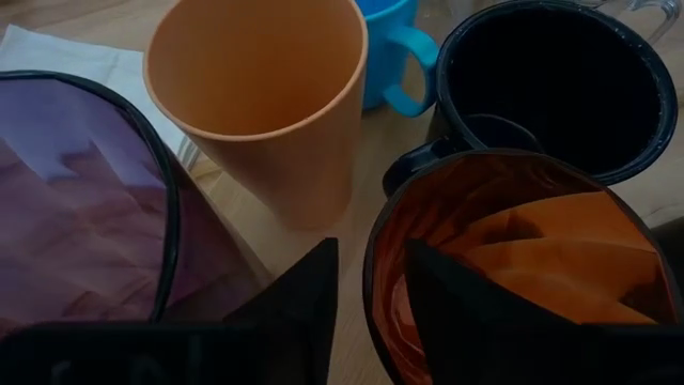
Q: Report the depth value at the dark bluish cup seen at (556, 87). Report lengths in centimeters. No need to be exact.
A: 20 cm.
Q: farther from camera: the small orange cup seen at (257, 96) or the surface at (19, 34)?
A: The surface at (19, 34).
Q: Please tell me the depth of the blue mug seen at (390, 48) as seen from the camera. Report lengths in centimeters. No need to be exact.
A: 19 cm.
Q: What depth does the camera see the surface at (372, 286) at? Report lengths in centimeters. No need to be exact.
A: 10 cm.
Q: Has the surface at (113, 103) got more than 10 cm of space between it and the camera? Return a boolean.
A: False
